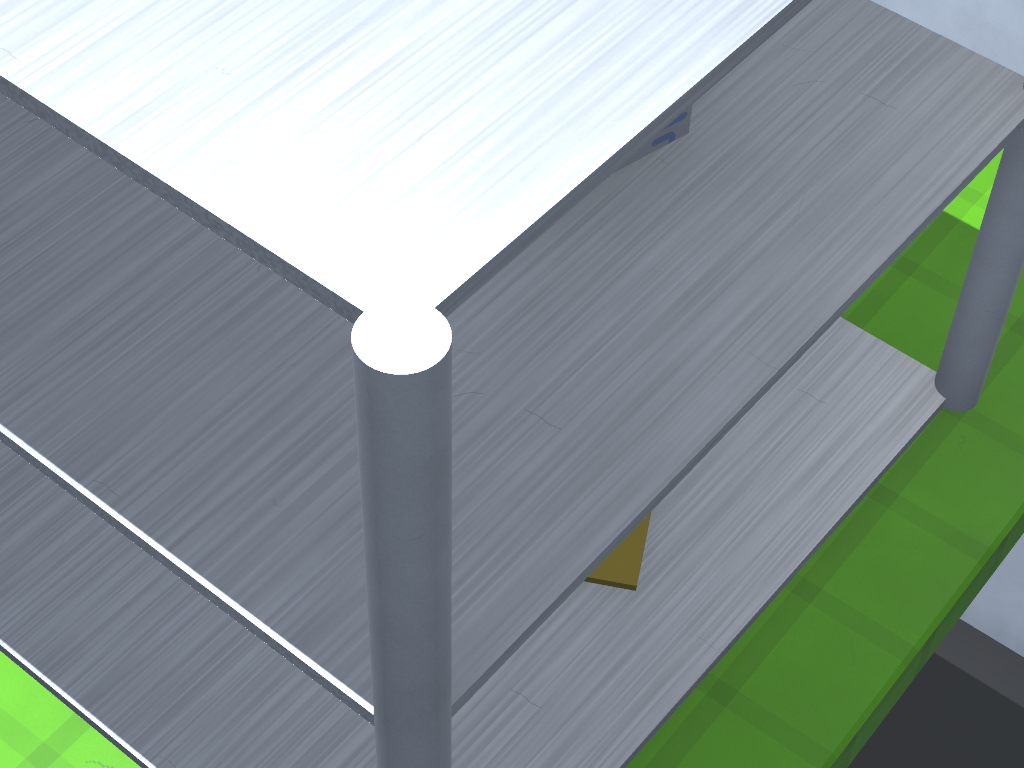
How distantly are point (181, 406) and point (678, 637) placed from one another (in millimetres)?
208

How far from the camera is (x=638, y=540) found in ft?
2.17

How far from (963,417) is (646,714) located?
0.18 meters

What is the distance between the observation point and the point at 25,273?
1.775 ft

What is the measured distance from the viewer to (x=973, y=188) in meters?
0.79

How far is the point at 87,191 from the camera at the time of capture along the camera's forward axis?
0.56 metres

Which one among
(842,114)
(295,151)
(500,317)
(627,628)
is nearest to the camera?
(295,151)

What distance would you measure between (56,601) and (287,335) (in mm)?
169

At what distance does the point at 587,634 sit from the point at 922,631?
115 millimetres

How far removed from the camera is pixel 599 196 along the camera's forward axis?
1.859ft

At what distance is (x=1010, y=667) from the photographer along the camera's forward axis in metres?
1.48

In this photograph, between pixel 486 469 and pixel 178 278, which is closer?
pixel 486 469

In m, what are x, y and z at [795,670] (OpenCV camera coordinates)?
(0.095, 0.096, 0.638)

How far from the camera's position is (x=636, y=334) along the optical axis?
0.53 metres

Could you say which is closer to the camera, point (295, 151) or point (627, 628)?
point (295, 151)

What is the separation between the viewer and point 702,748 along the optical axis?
0.62 meters

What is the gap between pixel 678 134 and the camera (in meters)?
0.58

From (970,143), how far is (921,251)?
182 mm

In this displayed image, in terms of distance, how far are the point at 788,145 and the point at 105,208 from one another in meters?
0.21

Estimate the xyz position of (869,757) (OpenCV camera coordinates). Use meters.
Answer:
(0.267, 0.279, 1.426)

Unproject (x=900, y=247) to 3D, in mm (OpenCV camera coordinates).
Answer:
(113, -40, 558)

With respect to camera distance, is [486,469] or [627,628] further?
[627,628]

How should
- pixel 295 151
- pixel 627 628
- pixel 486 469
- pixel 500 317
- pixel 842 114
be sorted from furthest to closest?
pixel 627 628 → pixel 842 114 → pixel 500 317 → pixel 486 469 → pixel 295 151
